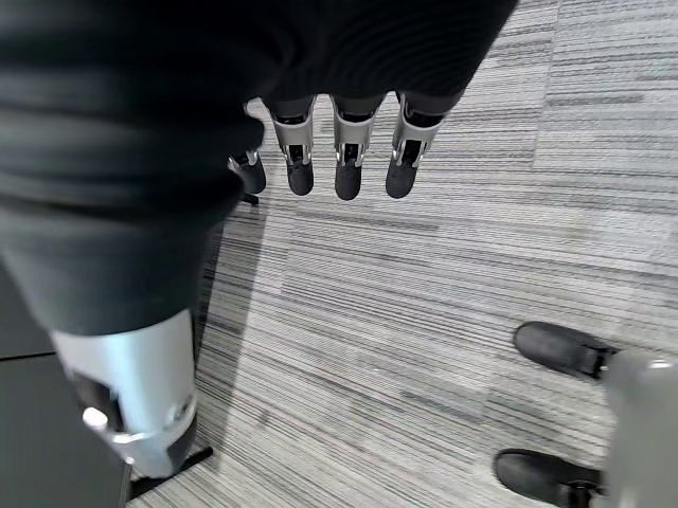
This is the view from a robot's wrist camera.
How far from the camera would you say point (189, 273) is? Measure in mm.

72

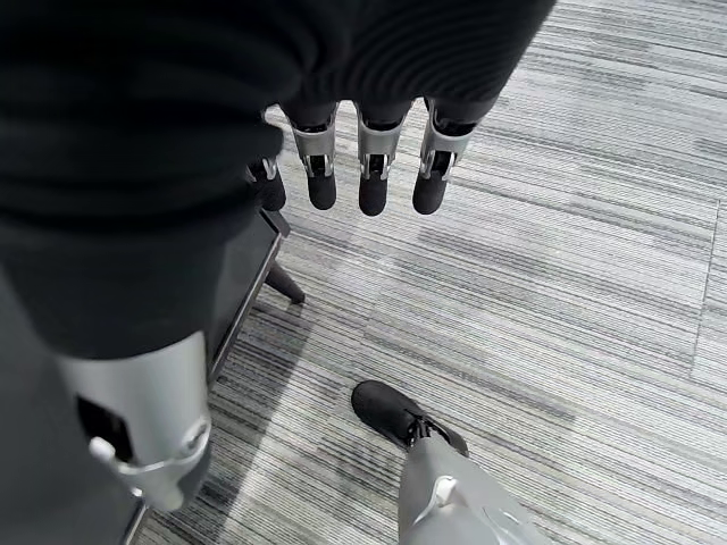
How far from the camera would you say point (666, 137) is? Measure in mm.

620

